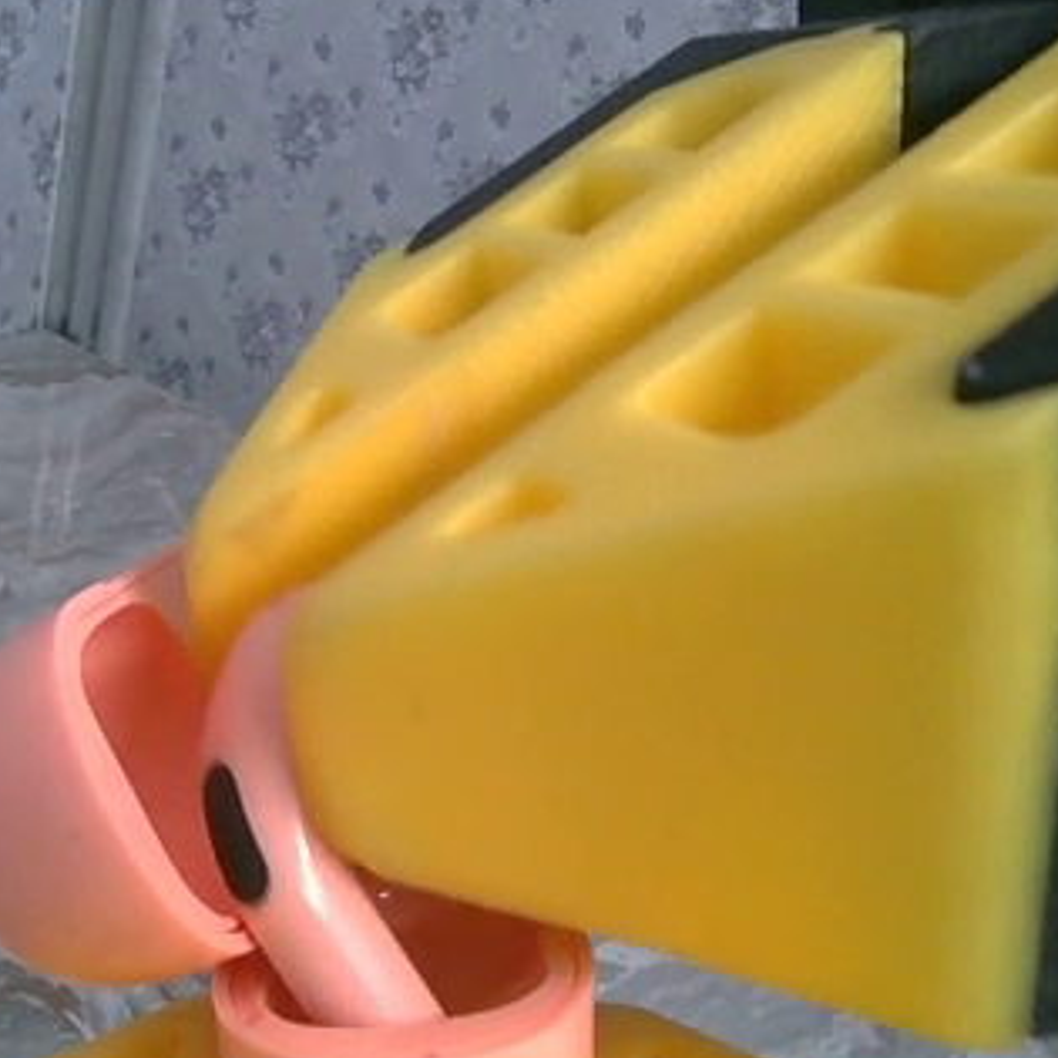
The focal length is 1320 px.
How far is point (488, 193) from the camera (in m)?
0.105
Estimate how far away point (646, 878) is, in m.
0.065
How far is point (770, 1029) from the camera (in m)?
0.487
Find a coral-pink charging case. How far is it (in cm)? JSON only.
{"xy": [65, 750], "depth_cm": 6.3}
